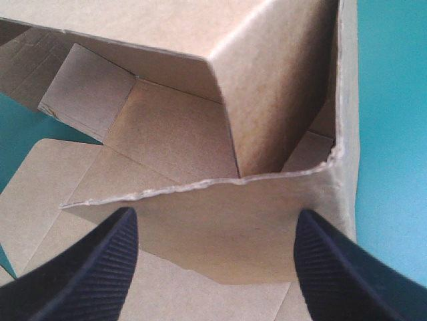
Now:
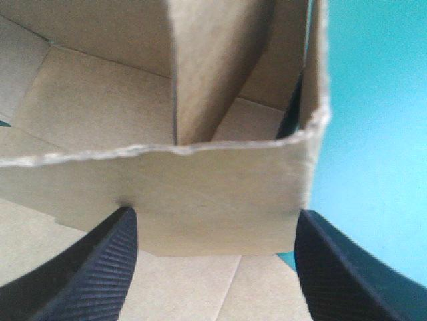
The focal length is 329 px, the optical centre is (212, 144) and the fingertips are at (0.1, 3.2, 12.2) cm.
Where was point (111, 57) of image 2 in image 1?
[184, 89]
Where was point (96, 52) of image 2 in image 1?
[172, 85]
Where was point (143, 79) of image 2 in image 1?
[210, 108]
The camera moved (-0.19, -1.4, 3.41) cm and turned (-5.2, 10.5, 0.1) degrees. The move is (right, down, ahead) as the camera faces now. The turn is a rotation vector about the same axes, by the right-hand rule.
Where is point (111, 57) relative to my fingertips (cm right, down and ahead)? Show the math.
Match in image 1: (184, 89)
Lens distortion: small
With the camera's turn undone = (184, 89) rotated by (5.2, -10.5, -0.1) degrees = (120, 55)
Parallax in x = 120 - 111 = 9 px, too small to triangulate
Depth by eye ~ 30.4 cm
Right of the camera = (x - centre x) * depth / focal length = (111 - 212) * 30.4 / 329 = -9.3 cm
Down from the camera = (y - centre y) * depth / focal length = (57 - 144) * 30.4 / 329 = -8.0 cm
Offset = (right, down, depth) - fingertips = (-9.3, -8.0, 30.4) - (0.1, 3.2, 12.2) = (-9.4, -11.2, 18.2) cm
If I closed now, would that point be between the fingertips? no
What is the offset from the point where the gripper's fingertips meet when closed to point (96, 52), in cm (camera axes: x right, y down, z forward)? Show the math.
Match in image 1: (172, 85)
Lens distortion: small, but the point shifts too little to triangulate reliably
Depth by eye ~ 30.6 cm
Right of the camera = (x - centre x) * depth / focal length = (96 - 212) * 30.6 / 329 = -10.8 cm
Down from the camera = (y - centre y) * depth / focal length = (52 - 144) * 30.6 / 329 = -8.6 cm
Offset = (right, down, depth) - fingertips = (-10.8, -8.6, 30.6) - (0.1, 3.2, 12.2) = (-10.9, -11.8, 18.4) cm
If I closed now, would that point be between the fingertips? no
